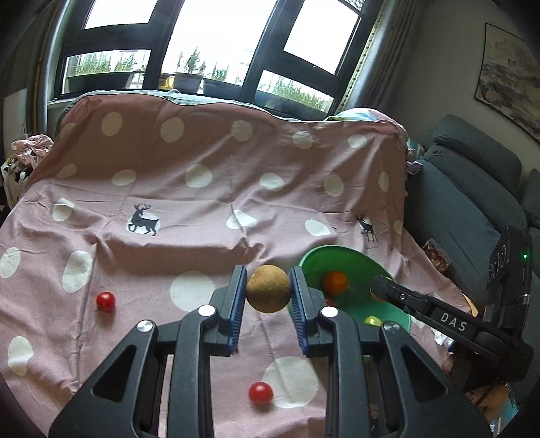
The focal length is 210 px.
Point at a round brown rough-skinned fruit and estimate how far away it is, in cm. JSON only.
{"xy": [269, 286], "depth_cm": 10.6}
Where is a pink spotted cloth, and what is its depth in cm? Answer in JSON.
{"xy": [239, 184], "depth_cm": 51.1}
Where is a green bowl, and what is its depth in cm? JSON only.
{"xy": [360, 270], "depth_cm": 34.8}
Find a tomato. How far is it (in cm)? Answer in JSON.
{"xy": [261, 394], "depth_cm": 16.5}
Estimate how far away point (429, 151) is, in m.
0.814
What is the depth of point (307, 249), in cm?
40.1
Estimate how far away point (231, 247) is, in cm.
32.9
